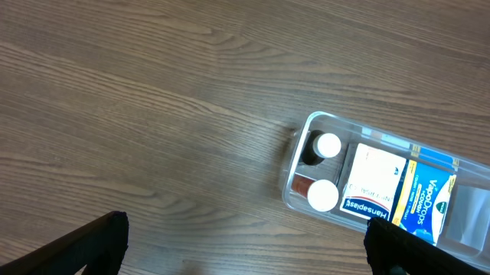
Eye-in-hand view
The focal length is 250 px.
From the camera's view, to reach the round white cap located at (322, 195), which way must the container located at (462, 240) travel horizontally?
A: left B: right
Answer:
A: left
Is the round white cap located at (322, 195) wider than what fits between fingers that open to 0.02 metres?
A: Yes B: No
Answer:
A: Yes
Relative to the photo, should the round white cap located at (322, 195) be pushed down or up so it arrives at the container located at (462, 240)?
A: down B: up
Answer:
A: down
